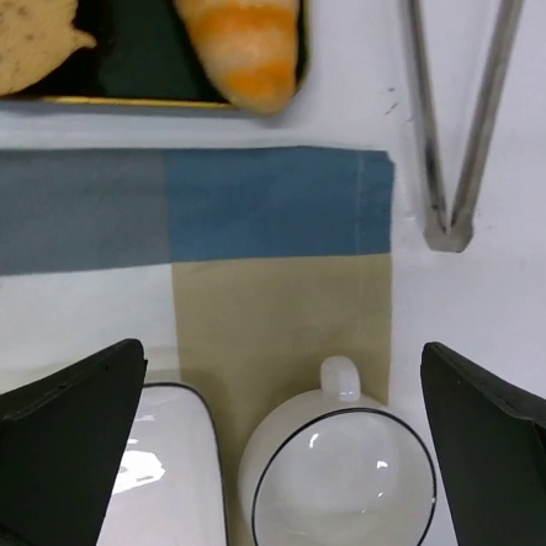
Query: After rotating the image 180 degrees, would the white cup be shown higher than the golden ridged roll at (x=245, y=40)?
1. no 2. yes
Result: 2. yes
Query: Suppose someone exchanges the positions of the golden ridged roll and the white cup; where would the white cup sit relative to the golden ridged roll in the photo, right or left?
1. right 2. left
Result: 2. left
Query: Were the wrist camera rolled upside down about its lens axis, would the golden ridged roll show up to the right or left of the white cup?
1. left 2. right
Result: 2. right
